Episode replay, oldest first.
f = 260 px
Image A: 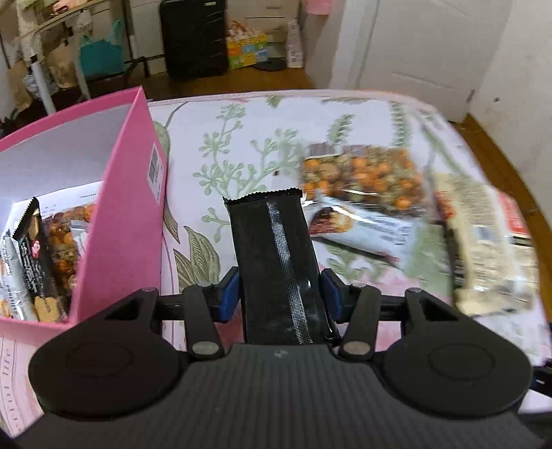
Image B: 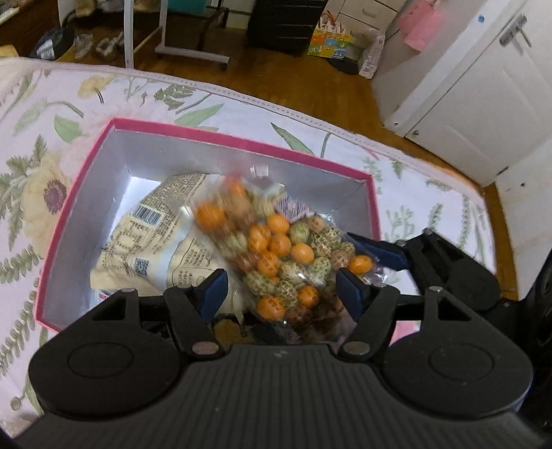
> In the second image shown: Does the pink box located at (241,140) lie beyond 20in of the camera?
no
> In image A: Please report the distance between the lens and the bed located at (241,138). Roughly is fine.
approx. 12in
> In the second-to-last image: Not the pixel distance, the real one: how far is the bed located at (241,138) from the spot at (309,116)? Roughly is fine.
approx. 4in
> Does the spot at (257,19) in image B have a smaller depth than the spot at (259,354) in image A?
no
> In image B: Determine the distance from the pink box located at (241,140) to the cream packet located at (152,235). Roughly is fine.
approx. 5in
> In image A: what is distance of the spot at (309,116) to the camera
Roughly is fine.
approx. 14in
